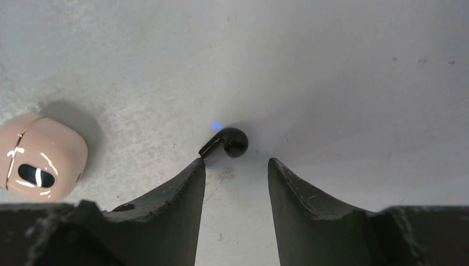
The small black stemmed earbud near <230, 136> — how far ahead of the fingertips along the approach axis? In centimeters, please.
About 0.7 centimeters along the axis.
